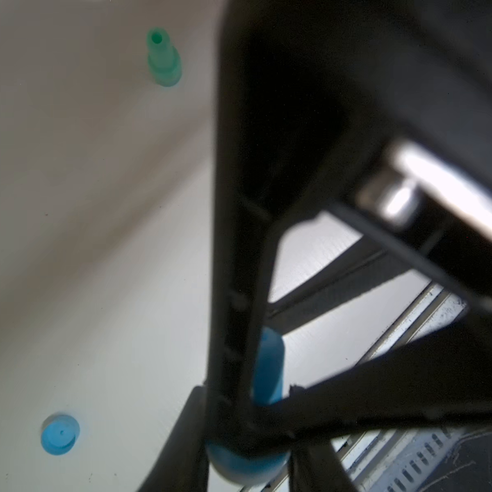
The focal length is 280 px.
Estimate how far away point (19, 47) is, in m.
0.216
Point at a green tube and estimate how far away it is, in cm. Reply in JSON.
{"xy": [163, 60], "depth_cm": 21.6}
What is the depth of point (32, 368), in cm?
22.2
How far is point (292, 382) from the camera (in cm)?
25.6
